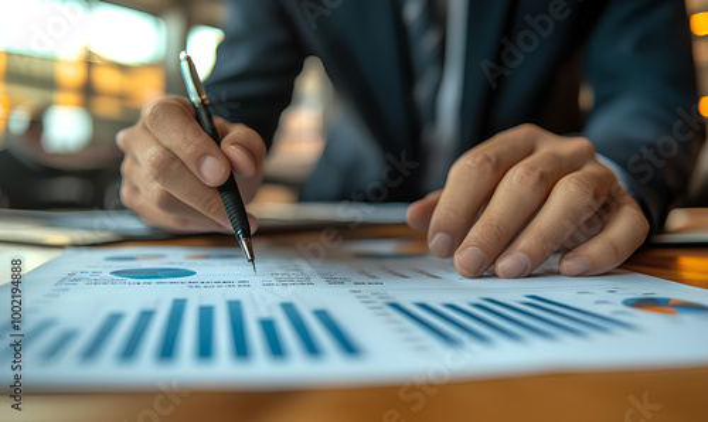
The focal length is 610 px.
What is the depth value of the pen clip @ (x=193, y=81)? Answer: 38.3 cm.
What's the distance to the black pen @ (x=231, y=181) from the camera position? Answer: 35.4 cm.
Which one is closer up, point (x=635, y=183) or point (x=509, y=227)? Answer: Point (x=509, y=227).
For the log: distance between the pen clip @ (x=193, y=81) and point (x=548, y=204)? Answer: 23.0 cm.
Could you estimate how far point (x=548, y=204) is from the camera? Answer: 35.4 cm.
